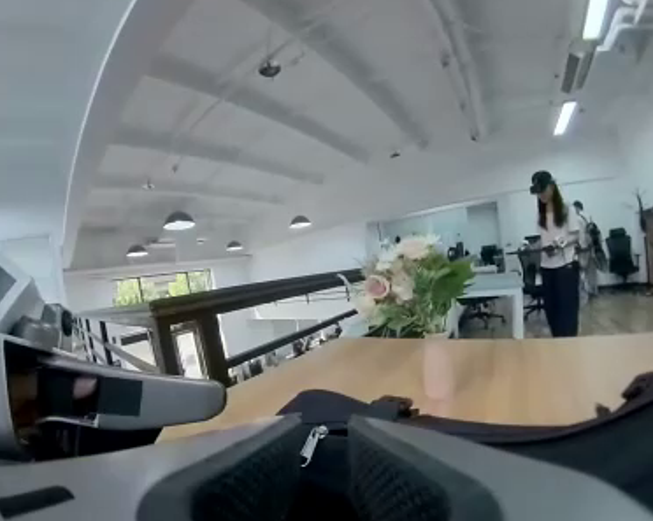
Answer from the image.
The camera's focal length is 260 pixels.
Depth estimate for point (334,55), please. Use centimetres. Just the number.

289

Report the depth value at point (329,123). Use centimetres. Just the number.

476

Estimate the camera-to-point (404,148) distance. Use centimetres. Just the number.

588

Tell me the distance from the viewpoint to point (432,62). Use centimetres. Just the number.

310

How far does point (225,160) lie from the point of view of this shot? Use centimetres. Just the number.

480

